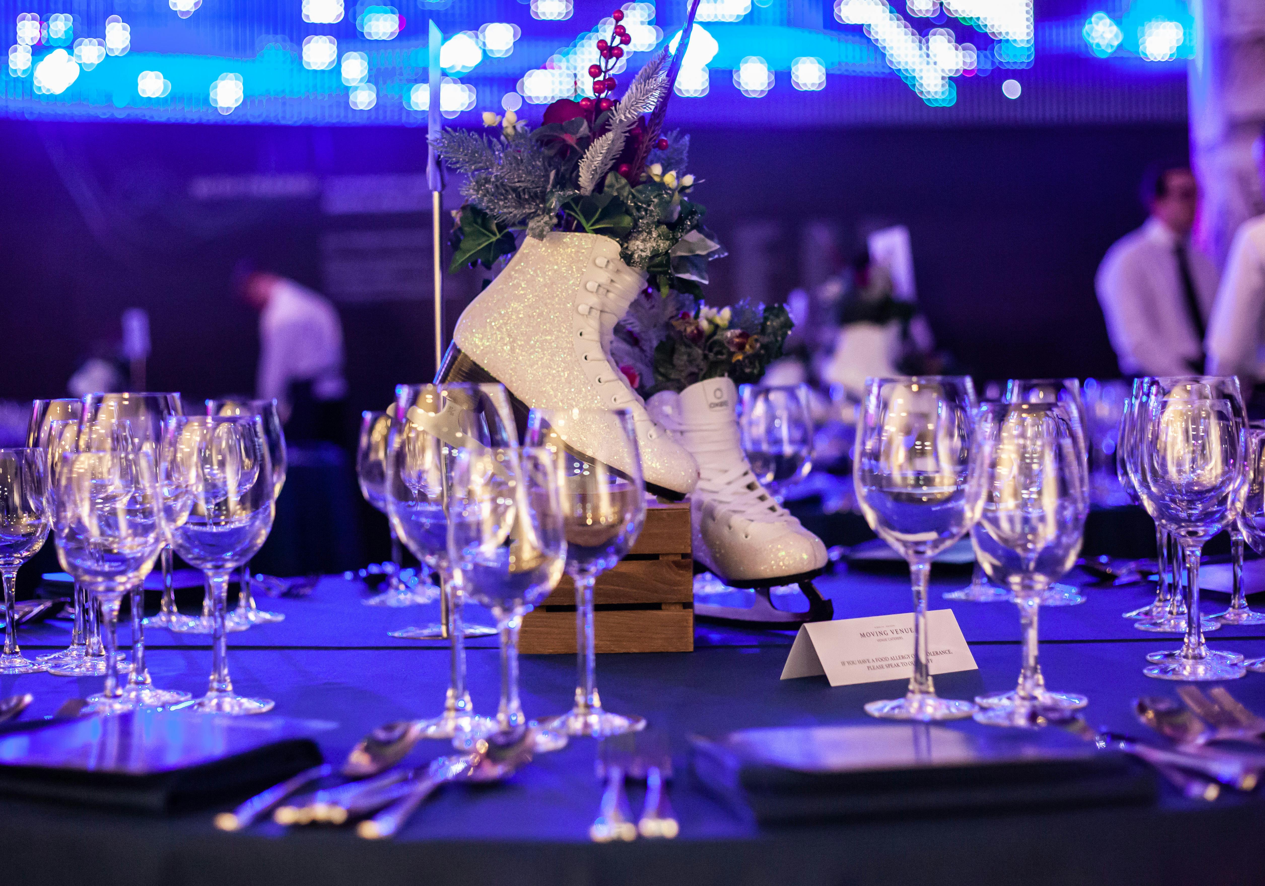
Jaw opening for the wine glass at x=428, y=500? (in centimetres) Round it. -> Around 9 centimetres, I'd say.
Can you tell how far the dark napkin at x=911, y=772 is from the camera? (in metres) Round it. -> Maybe 0.95 metres.
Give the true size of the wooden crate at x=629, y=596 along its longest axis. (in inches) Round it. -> 5 inches end to end.
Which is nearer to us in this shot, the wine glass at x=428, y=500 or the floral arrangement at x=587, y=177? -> It looks like the wine glass is nearer.
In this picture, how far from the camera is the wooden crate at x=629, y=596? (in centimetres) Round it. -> Depth: 136 centimetres.
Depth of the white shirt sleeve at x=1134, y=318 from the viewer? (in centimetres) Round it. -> Somewhere near 423 centimetres.
